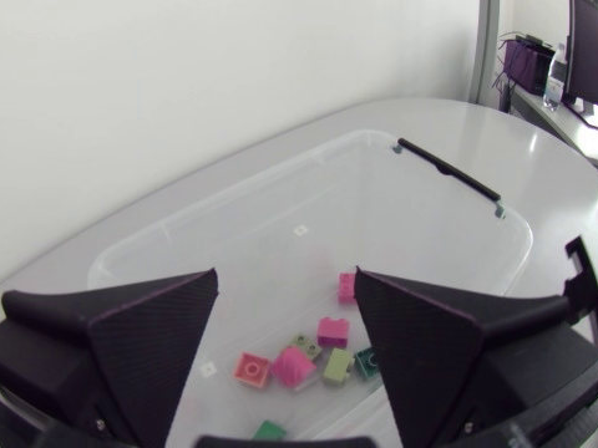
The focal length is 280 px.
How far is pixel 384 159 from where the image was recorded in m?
0.256

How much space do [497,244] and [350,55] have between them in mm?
618

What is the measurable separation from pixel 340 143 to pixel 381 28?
0.627m

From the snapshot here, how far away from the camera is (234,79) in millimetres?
487

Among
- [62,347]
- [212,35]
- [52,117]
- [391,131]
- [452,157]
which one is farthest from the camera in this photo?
[391,131]

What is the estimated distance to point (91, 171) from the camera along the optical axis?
409 mm

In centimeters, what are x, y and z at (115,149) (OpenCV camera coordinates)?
(-33.3, -13.0, 42.1)

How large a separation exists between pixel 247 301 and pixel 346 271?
131 mm

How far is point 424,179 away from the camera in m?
0.227

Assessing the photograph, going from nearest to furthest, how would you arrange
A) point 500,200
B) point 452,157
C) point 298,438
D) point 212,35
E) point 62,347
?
1. point 62,347
2. point 500,200
3. point 298,438
4. point 212,35
5. point 452,157

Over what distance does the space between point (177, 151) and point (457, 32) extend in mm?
1170

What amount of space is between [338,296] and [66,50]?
54.6cm

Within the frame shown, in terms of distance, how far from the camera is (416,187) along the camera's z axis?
23.7 centimetres

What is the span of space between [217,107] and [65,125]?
29.7cm

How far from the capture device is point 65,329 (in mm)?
37

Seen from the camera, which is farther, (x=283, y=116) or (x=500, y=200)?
(x=283, y=116)

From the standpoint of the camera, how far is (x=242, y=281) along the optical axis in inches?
10.00

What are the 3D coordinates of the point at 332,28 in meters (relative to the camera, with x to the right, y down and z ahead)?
(0.083, -0.452, 0.538)

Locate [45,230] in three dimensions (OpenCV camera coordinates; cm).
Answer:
(-50.1, 2.6, 39.4)

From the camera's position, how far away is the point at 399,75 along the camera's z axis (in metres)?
0.769

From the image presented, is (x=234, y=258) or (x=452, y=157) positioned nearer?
(x=234, y=258)

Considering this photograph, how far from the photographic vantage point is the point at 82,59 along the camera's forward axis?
0.958ft

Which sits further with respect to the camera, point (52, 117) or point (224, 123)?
point (224, 123)
